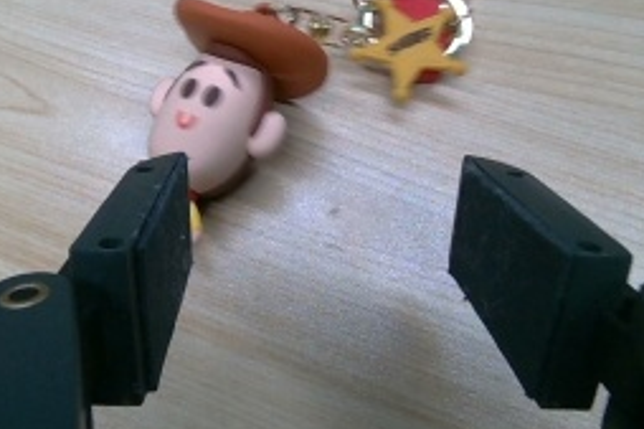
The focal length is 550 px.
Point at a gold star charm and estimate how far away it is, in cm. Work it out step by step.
Location: (406, 52)
Edges: (374, 40), (465, 64)
Span in the image = sqrt((465 - 374)**2 + (64 - 40)**2) = 94 px
Physical span ~ 2.6 cm
Depth = focal length * physical span / span in the image = 550 * 2.6 / 94 = 15.2 cm
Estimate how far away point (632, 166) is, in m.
0.136
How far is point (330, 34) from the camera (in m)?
0.162
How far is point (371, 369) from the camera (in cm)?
11.5
